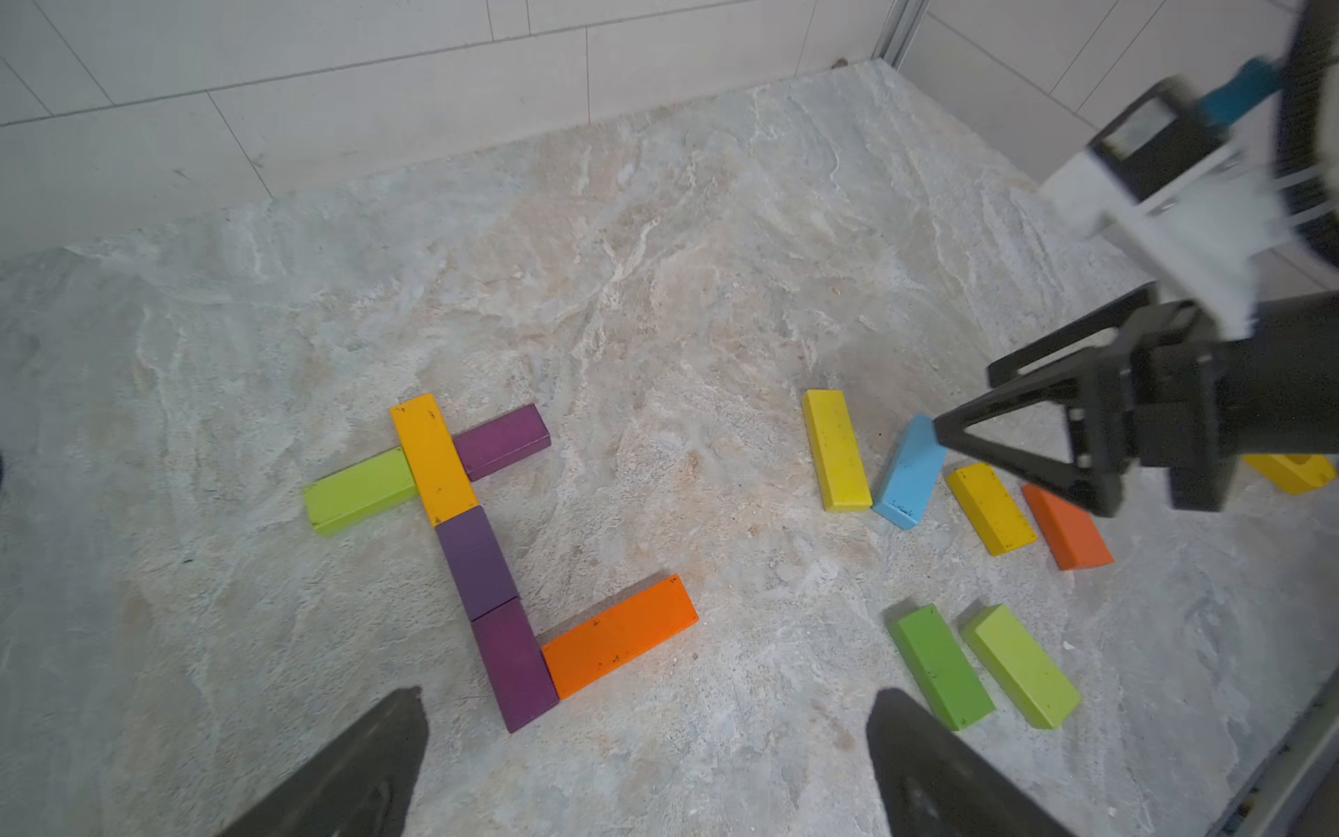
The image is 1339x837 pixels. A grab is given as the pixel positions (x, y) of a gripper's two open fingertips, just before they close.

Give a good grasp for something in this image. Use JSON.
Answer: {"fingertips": [[903, 602], [966, 736]]}

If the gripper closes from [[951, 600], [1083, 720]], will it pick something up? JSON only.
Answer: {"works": true}

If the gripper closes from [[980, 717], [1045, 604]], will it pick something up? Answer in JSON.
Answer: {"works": false, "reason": "blocked"}

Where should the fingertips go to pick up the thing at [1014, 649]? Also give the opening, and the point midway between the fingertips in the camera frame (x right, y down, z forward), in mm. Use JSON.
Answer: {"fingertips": [[960, 601], [1066, 734]], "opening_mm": 80, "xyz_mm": [218, 127, 282]}

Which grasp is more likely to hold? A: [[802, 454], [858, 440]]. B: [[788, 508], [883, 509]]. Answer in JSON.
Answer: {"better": "A", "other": "blocked"}

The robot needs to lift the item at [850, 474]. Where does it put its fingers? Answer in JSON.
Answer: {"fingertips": [[798, 451], [864, 451]]}

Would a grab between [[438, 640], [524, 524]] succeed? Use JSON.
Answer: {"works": true}

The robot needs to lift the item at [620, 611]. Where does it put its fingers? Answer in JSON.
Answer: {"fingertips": [[443, 616], [519, 531]]}

